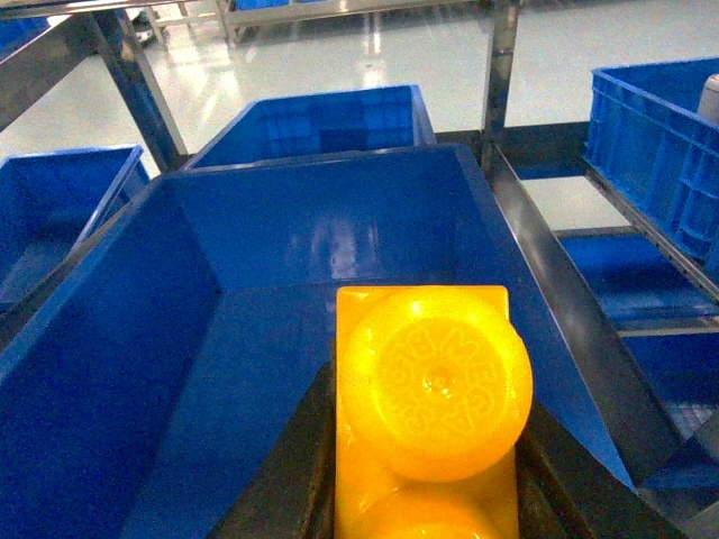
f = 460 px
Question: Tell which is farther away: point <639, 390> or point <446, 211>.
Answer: Point <446, 211>.

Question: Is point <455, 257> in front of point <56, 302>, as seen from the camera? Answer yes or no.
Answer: No.

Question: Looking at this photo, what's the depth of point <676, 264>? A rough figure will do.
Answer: 63 cm.

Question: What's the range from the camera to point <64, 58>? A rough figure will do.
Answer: 70 cm.

